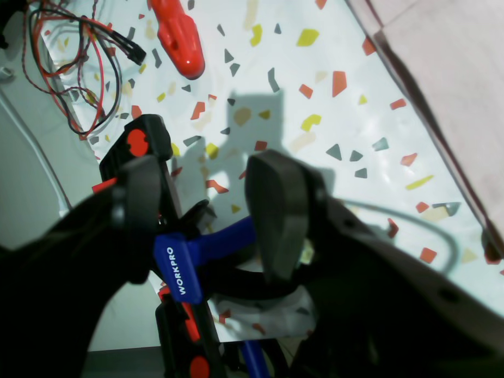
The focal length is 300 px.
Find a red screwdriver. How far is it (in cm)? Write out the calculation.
Location: (178, 35)
Edge pixels: (161, 42), (197, 32)
Size in pixels = sqrt((197 - 161)**2 + (42 - 32)**2) = 37 px
Physical size ~ 2.6 cm
Depth = focal length * physical size / size in pixels = 300 * 2.6 / 37 = 21.1 cm
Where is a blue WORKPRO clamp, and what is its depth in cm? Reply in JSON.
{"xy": [178, 267], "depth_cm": 23.6}
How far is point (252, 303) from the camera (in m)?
0.239
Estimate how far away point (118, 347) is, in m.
0.354
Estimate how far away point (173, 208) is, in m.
0.249
